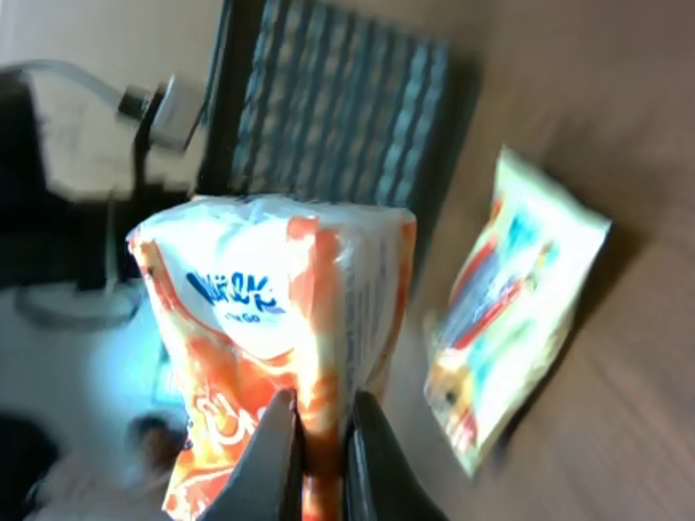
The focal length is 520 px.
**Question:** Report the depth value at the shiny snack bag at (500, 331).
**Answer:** 35.2 cm

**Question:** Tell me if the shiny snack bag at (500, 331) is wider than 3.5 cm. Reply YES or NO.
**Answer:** YES

